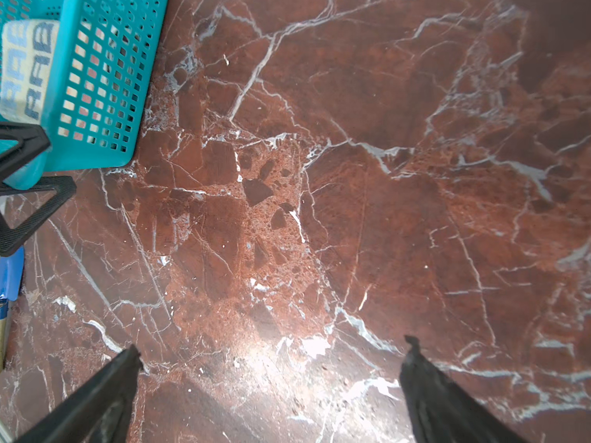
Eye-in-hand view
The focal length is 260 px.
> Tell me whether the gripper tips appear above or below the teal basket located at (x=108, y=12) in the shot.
Below
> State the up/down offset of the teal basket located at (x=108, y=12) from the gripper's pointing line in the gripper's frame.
13.0 cm up
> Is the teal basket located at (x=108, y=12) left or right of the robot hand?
Left
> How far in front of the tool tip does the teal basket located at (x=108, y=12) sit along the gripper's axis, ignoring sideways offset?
21.5 cm
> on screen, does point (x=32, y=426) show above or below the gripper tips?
Below
